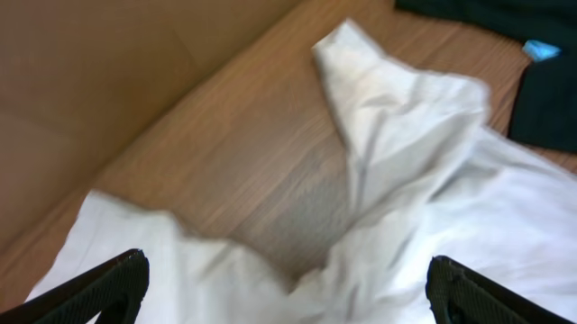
> The black garment at x=526, y=19 — depth in centimetres?
approx. 32.5 cm
> In this wrist-cam shot, is the black garment at x=526, y=19 right of the fingers? Answer yes or no.
yes
> In the wrist cam view, is the black garment at x=526, y=19 up or down from where the gripper points, and by how much in centimetres?
up 7.4 cm
